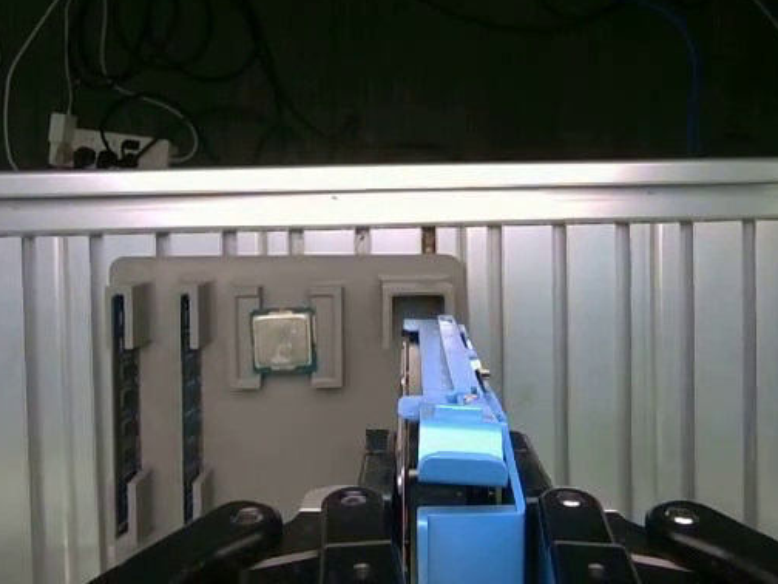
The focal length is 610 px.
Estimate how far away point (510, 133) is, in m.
1.22
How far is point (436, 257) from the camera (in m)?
0.36
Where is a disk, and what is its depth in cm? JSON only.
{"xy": [457, 436], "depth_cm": 12.9}
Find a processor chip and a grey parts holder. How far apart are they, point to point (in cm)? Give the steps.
Processor chip: at (284, 340), depth: about 34.8 cm
Grey parts holder: at (216, 283), depth: about 35.6 cm
Gap in the image plane: about 5.2 cm
Depth gap = 35.6 - 34.8 = 0.8 cm
Straight-line distance = sqrt(gap in the image plane^2 + depth gap^2) = sqrt(5.2^2 + 0.8^2) = 5.3 cm
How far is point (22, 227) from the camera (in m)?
0.36
